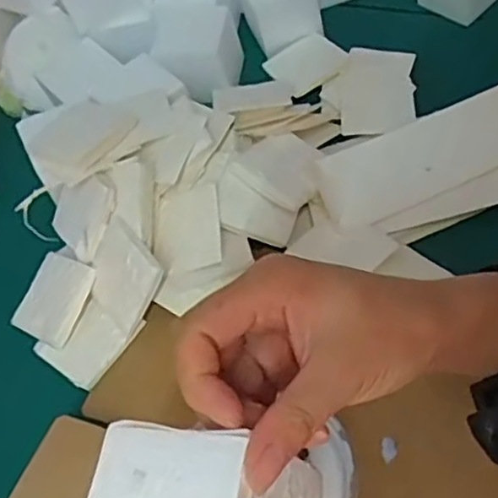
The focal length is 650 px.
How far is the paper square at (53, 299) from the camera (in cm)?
53.8
